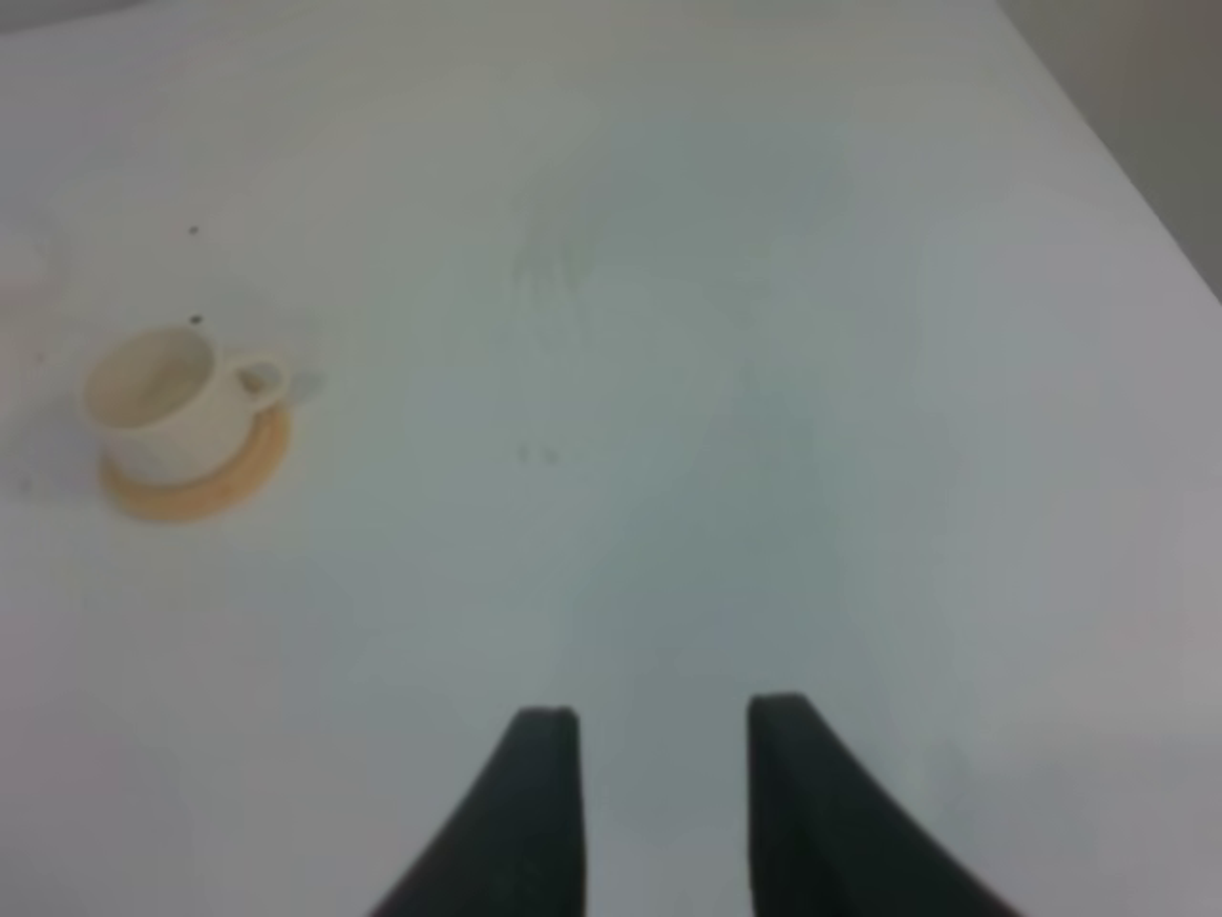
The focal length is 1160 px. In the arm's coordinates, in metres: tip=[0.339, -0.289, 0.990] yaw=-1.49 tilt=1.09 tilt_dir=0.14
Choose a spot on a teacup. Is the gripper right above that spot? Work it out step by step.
Teacup: pixel (165, 402)
Where the gripper would land: below the image
Error right in the image ≈ -0.198 m
Error up in the image ≈ 0.269 m
Image right, in the arm's axes = (cos(yaw), sin(yaw)) = (cos(-1.49), sin(-1.49)) = (0.081, -0.997)
Image up, in the arm's axes = (-sin(yaw), cos(yaw)) = (0.997, 0.081)
Move = error right × image right + error up × image up = -0.198 × (0.081, -0.997) + 0.269 × (0.997, 0.081) = (0.252, 0.219) m
Goal = tip + move = (0.339, -0.289) + (0.252, 0.219) = (0.591, -0.070) m
Distance to move = √(0.252² + 0.219²) = 0.334 m
Lined up (within 0.02 m)? 0.334 ≥ 0.02, so no
